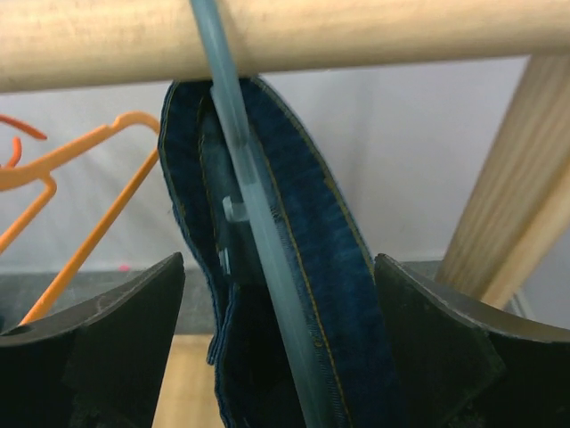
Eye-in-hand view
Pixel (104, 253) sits 71.2 cm from the camera.
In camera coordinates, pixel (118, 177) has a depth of 55.3 cm.
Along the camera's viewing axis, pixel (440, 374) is 8.9 cm out.
